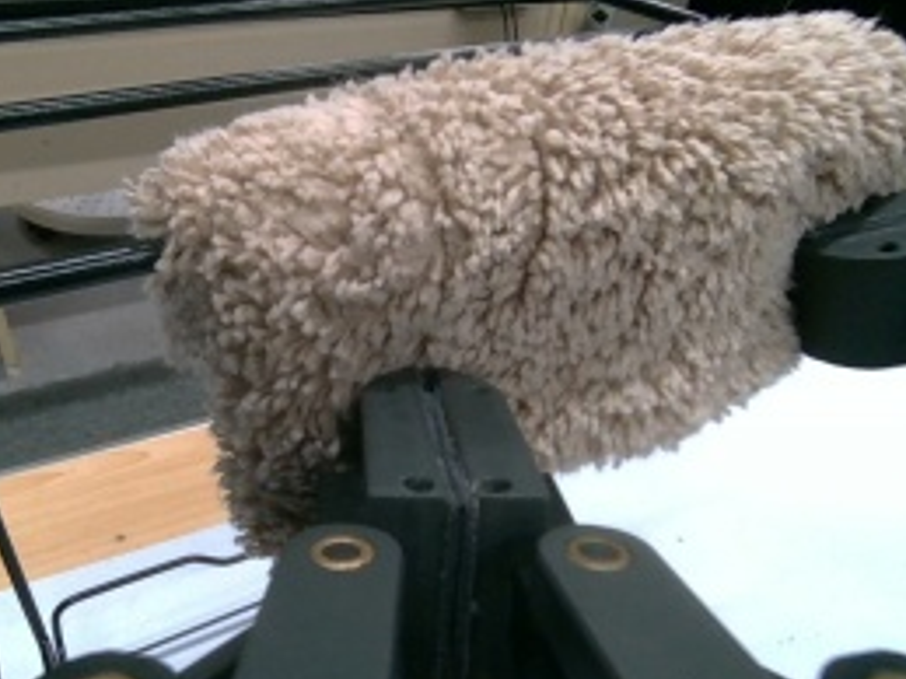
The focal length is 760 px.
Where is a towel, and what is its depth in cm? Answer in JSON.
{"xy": [519, 215], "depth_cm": 11.8}
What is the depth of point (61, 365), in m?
1.44
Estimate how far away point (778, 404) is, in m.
0.50
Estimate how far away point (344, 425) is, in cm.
10.5
